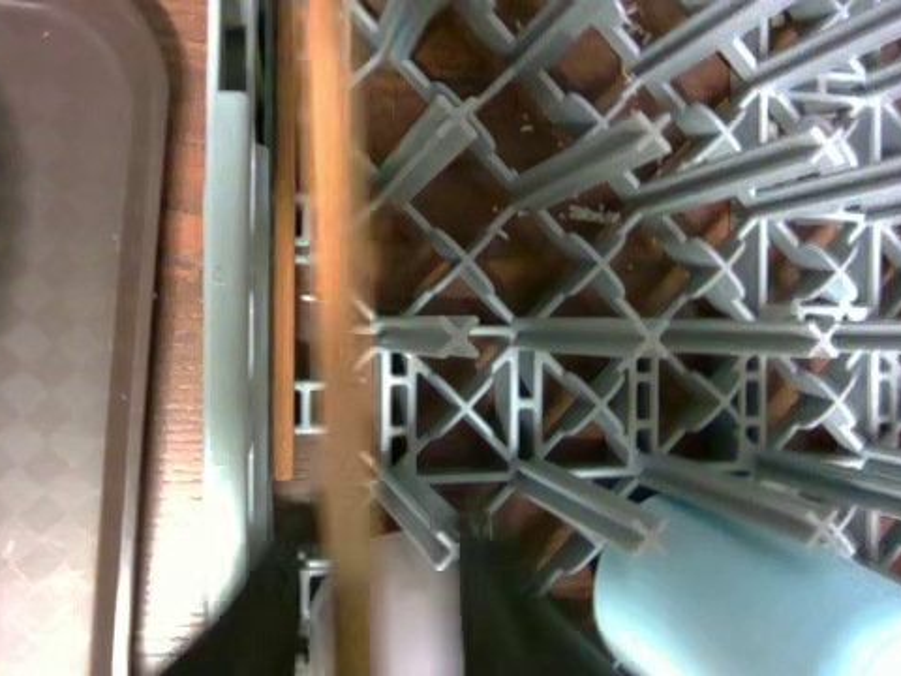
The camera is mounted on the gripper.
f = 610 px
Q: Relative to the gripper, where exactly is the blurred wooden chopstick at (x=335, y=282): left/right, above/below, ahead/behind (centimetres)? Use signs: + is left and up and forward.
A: 0.7, 2.4, 5.9
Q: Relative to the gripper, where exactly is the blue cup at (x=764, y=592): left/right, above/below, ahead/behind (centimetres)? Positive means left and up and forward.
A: -11.4, -6.7, 5.5
